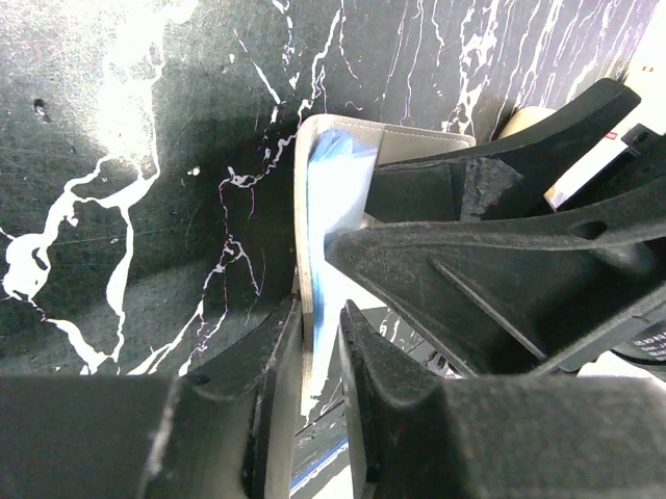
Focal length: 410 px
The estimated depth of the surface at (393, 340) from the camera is 36 centimetres.
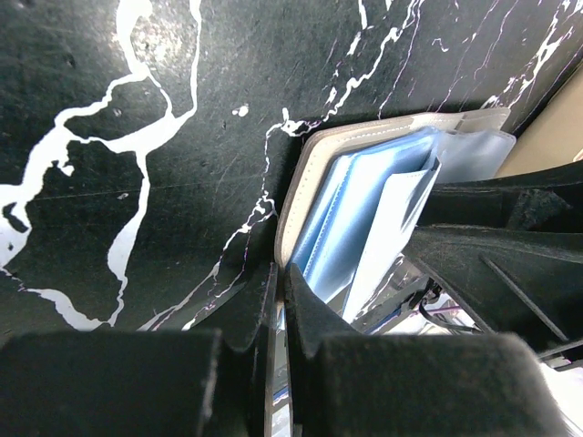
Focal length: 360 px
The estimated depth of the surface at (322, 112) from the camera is 11 centimetres.
